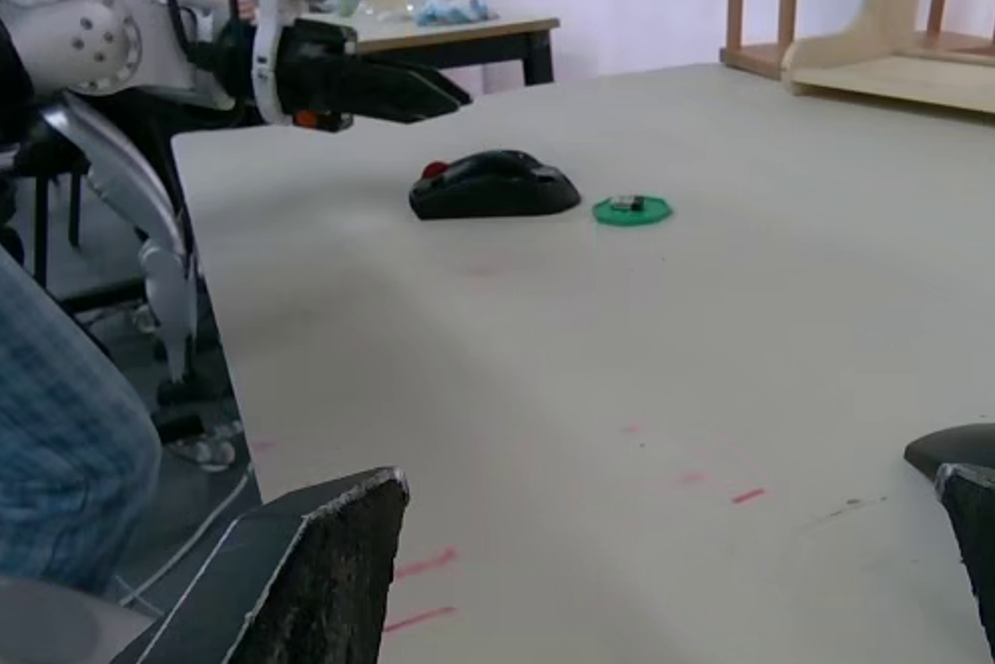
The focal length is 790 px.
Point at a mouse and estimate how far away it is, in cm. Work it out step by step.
Location: (498, 181)
Edge pixels: (413, 187), (570, 181)
Size in the image = sqrt((570 - 413)^2 + (187 - 181)^2) = 157 px
Actual size ≈ 10.1 cm
Distance = focal length * actual size / size in the image = 790 * 10.1 / 157 = 50.8 cm
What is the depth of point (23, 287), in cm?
48.1
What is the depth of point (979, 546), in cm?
9.3
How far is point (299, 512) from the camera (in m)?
0.07
